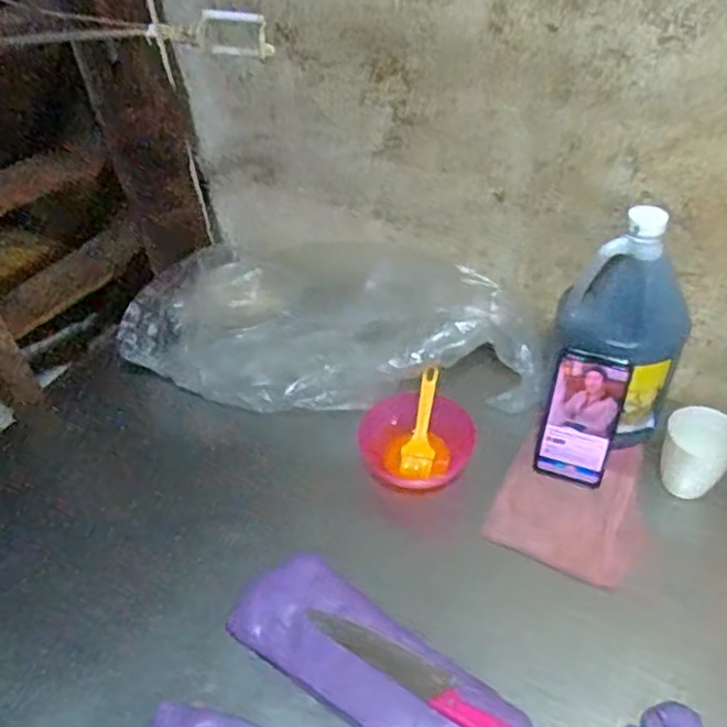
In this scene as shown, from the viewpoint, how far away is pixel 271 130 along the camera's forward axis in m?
1.022

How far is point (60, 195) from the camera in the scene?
1.099m

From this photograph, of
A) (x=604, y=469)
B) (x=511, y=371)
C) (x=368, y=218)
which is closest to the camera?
(x=604, y=469)

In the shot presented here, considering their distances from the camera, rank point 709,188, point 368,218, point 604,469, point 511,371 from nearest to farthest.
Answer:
1. point 709,188
2. point 604,469
3. point 511,371
4. point 368,218

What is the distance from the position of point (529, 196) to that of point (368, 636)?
0.558 metres

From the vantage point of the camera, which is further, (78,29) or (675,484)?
(78,29)

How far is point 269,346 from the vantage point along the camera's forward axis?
0.995 meters

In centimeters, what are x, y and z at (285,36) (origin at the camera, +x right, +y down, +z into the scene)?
(-10.3, -43.1, 90.1)

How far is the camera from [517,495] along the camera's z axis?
815mm

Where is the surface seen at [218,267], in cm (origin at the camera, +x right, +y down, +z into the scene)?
(-22.0, -14.7, 103.8)

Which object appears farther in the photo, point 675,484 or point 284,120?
point 284,120

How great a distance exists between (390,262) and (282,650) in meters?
0.562

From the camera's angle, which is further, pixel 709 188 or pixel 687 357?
pixel 687 357

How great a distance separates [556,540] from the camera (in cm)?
77.0

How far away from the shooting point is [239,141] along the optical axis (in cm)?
107.5

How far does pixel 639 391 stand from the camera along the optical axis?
2.572 ft

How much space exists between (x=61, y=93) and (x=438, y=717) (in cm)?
94.2

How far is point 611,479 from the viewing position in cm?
82.4

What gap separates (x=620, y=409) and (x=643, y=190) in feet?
0.825

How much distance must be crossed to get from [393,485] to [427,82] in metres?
0.498

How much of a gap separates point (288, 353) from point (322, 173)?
275mm

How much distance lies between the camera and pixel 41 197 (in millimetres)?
1075

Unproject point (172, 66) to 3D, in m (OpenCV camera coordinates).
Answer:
(-0.288, -0.447, 1.027)
